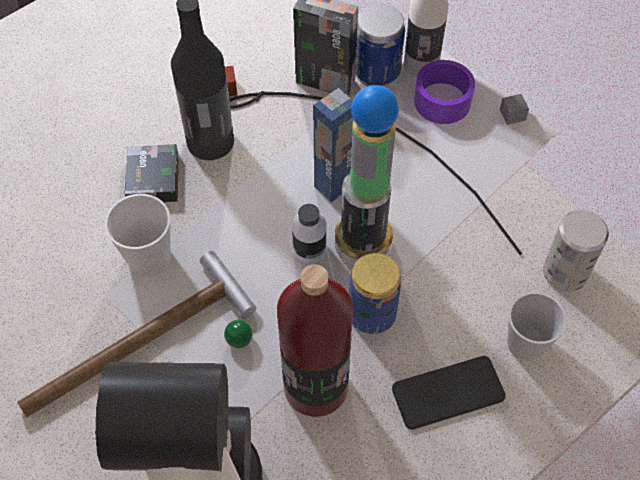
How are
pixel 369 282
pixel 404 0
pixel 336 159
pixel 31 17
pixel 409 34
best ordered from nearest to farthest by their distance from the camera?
pixel 369 282, pixel 336 159, pixel 409 34, pixel 31 17, pixel 404 0

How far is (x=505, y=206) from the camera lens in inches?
56.88

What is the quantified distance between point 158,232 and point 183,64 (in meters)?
0.247

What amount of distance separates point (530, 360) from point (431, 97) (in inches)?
17.48

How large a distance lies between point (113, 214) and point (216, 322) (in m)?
0.209

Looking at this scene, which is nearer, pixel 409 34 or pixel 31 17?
pixel 409 34

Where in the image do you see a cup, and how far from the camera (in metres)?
(534,325), 1.329 metres

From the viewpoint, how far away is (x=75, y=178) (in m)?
1.473

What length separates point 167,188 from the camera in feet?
4.687

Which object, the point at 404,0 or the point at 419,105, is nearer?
the point at 419,105

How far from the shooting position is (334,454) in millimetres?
1247

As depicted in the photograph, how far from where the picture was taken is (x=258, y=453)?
1248 millimetres

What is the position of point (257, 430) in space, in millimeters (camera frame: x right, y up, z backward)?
(-83, -253, -1264)

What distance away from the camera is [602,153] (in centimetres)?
237.6

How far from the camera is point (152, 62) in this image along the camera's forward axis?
1.593 meters

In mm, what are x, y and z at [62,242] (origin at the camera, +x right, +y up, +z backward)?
(-383, -4, -1414)

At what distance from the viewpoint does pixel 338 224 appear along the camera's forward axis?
138.8 cm

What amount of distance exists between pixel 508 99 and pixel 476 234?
0.241 meters
